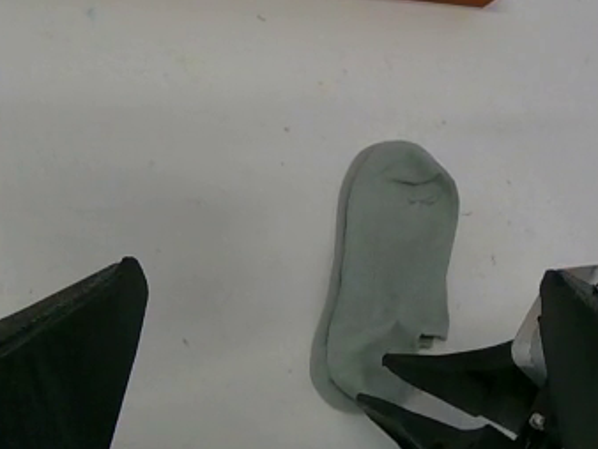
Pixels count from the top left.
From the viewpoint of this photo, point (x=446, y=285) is 45.3 cm away.
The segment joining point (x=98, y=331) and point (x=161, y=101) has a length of 28.9 cm.
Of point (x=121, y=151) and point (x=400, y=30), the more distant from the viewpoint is point (x=400, y=30).
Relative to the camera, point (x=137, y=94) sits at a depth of 39.6 cm.
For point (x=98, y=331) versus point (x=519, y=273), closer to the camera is point (x=98, y=331).
